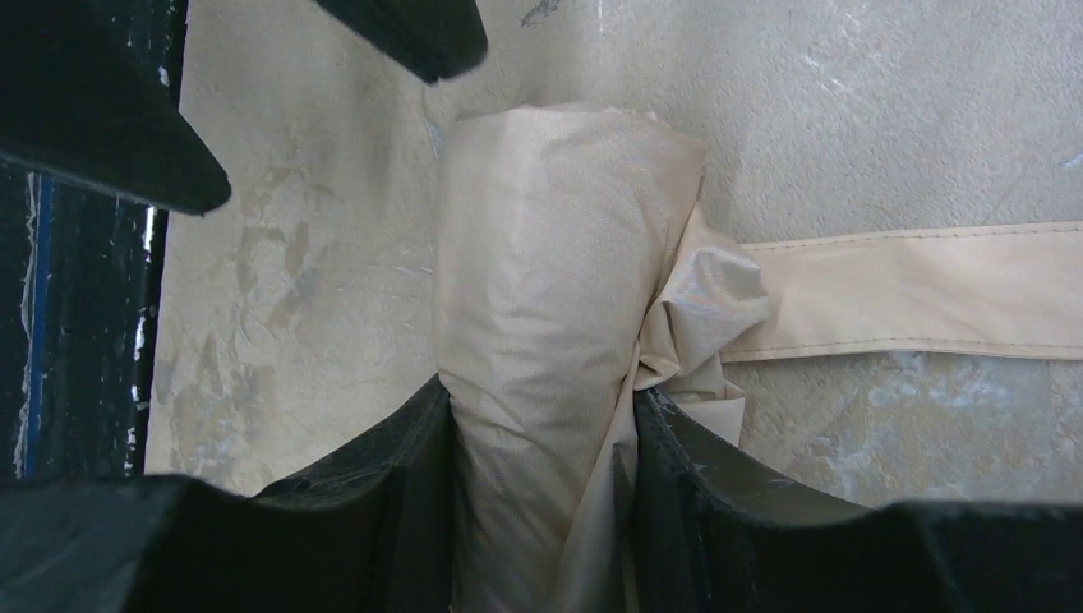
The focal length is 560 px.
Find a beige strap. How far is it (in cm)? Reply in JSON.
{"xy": [964, 290], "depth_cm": 11.7}
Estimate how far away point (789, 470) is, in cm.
13.4
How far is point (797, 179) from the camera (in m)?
0.127
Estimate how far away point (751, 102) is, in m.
0.129
